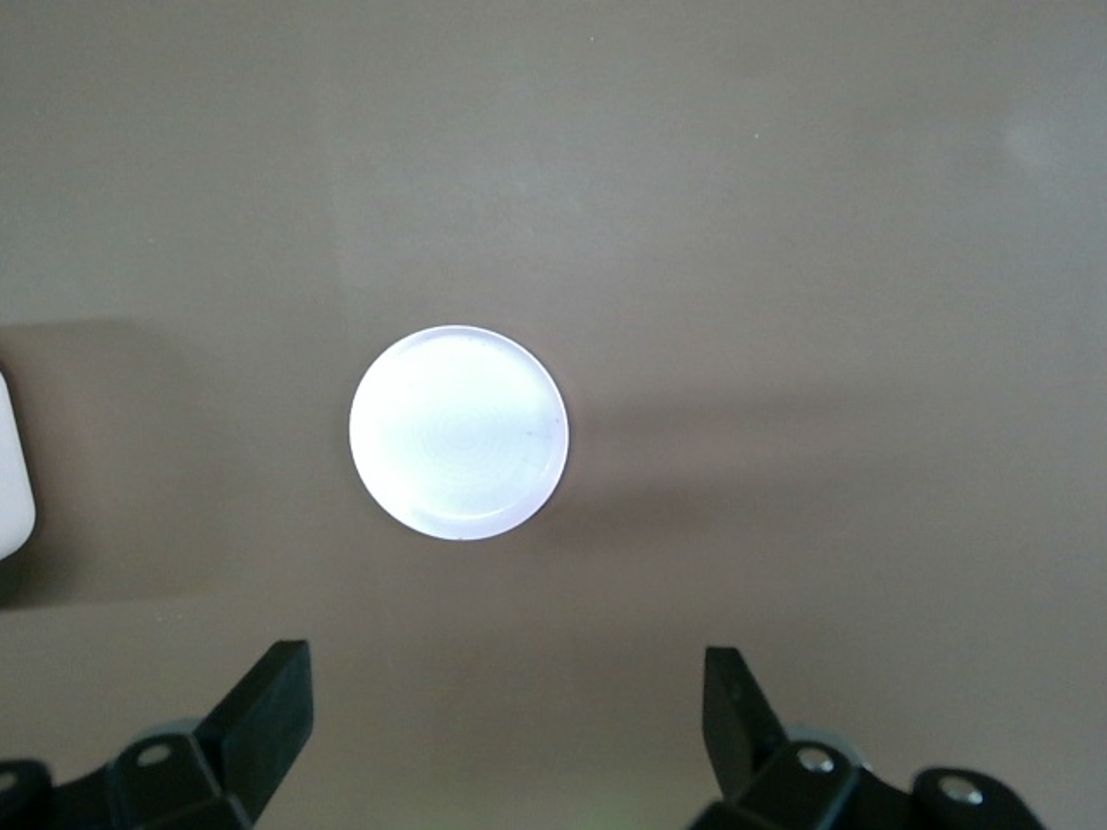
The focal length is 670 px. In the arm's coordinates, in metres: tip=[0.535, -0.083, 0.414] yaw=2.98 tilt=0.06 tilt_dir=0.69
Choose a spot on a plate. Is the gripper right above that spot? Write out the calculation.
Plate: at (459, 422)
Going straight down, the gripper lands at: (557, 413)
Offset right in the image ≈ -0.086 m
Offset up in the image ≈ -0.009 m
Image right, in the arm's axes = (cos(yaw), sin(yaw)) = (cos(2.98), sin(2.98)) = (-0.987, 0.161)
Image up, in the arm's axes = (-sin(yaw), cos(yaw)) = (-0.161, -0.987)
Move = offset right × image right + offset up × image up = -0.086 × (-0.987, 0.161) + (-0.009) × (-0.161, -0.987) = (0.086, -0.005) m
New position = tip + move = (0.535, -0.083) + (0.086, -0.005) = (0.621, -0.088) m
Distance to move = √(0.086² + (-0.005)²) = 0.086 m
Lined up (within 0.02 m)? 0.086 ≥ 0.02, so no
